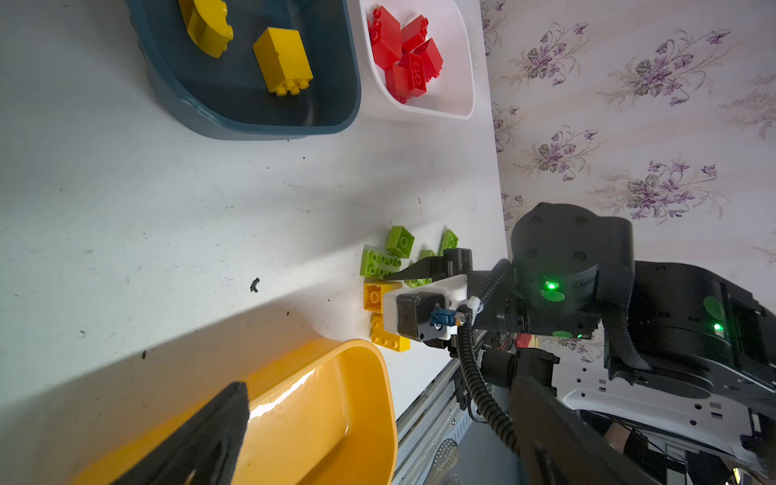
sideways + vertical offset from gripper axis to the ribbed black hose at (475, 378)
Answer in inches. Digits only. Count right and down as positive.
(2.0, 1.9)

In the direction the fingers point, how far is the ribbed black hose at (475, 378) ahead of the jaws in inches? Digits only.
1.7

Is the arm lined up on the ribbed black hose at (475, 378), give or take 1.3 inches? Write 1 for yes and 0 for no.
0

